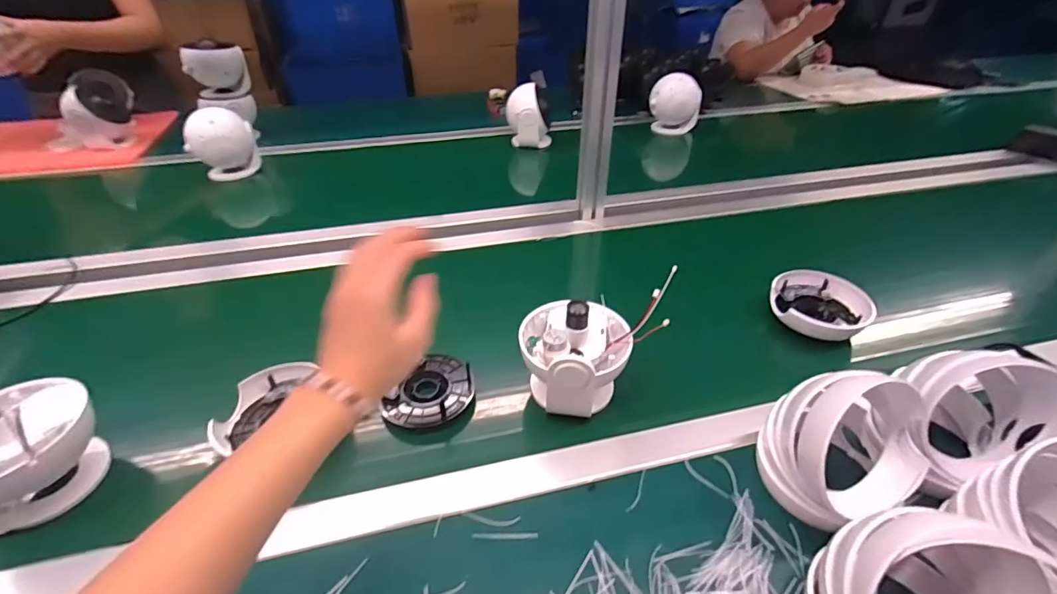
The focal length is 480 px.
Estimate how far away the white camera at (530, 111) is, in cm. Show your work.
Endpoints: (524, 83), (538, 149)
Physical size ≈ 15.8 cm
Size in the image = √((538 − 524)² + (149 − 83)²) = 67 px
Depth = focal length × physical size / size in the image = 480 × 15.8 / 67 = 113.2 cm
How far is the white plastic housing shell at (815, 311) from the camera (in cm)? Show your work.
Endpoints: (769, 287), (875, 319)
Physical size ≈ 14.1 cm
Size in the image = √((875 − 769)² + (319 − 287)²) = 111 px
Depth = focal length × physical size / size in the image = 480 × 14.1 / 111 = 61.0 cm
